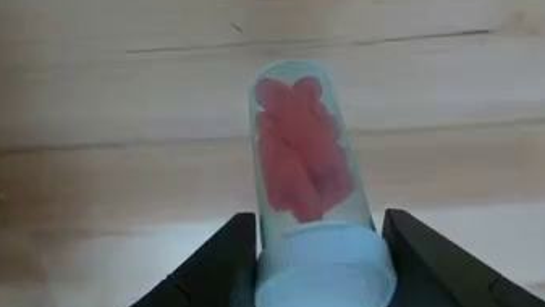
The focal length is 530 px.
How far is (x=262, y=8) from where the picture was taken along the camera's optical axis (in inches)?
5.42

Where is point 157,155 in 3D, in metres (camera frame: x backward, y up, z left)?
(-0.163, -0.001, 0.036)

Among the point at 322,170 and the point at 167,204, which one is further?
the point at 167,204

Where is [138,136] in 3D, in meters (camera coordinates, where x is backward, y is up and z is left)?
(-0.159, 0.005, 0.041)

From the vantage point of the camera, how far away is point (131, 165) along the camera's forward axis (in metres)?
0.165

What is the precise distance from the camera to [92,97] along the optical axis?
0.150m

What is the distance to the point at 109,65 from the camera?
144 millimetres

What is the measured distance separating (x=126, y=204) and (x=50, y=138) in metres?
0.034

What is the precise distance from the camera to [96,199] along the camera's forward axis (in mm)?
172

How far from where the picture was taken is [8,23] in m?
0.134

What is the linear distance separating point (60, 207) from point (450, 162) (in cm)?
13.0

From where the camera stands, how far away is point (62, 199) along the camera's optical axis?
17.1 centimetres

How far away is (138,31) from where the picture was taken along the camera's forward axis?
0.139 metres

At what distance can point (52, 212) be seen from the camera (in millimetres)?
174

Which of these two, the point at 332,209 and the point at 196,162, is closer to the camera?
the point at 332,209

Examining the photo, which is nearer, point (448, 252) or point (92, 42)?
point (448, 252)

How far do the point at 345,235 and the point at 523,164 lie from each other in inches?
4.42

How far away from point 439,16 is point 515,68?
0.101ft

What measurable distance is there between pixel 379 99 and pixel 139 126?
72 mm

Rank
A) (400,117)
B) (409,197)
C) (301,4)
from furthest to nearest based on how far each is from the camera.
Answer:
(409,197) → (400,117) → (301,4)

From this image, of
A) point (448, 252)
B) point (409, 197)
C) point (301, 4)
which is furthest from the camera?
point (409, 197)

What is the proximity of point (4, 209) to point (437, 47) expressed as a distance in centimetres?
14.6

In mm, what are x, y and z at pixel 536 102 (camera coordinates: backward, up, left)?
(-161, 16, -81)
